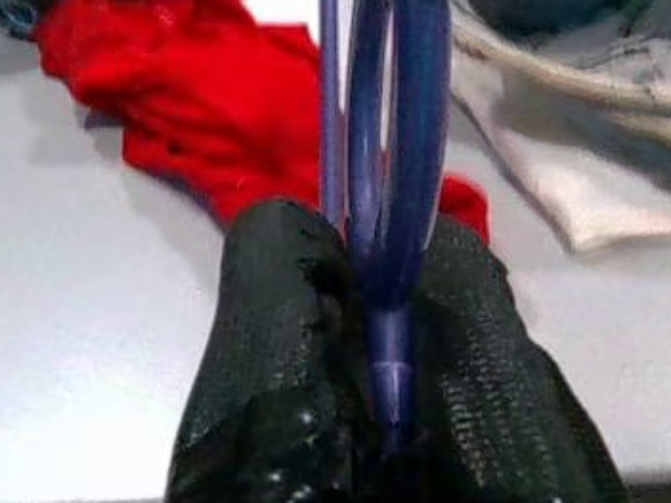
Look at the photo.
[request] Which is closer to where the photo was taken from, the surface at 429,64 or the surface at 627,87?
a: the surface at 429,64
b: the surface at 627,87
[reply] a
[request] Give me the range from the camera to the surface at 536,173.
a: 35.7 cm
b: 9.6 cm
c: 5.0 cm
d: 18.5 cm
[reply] a
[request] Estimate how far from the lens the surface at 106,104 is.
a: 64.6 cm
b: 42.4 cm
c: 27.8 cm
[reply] b
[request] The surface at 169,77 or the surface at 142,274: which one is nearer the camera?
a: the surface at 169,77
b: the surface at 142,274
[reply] b
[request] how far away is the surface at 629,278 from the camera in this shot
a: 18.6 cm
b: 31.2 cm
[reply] b
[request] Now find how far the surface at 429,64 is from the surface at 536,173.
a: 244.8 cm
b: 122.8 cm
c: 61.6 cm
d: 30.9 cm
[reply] d
